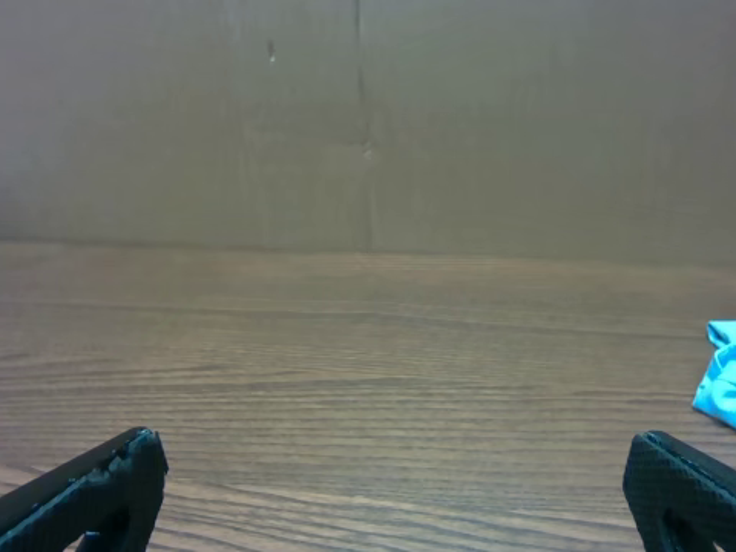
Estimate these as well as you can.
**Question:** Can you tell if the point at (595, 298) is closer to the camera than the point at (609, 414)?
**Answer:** no

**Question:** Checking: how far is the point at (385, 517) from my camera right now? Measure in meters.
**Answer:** 0.293

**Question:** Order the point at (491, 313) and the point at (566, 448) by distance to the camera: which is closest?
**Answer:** point at (566, 448)

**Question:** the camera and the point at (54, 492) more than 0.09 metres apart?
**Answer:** no

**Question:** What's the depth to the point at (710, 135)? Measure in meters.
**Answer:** 0.510

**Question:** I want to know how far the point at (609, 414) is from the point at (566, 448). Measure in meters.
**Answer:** 0.053

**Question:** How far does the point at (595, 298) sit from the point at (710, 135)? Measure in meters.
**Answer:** 0.215

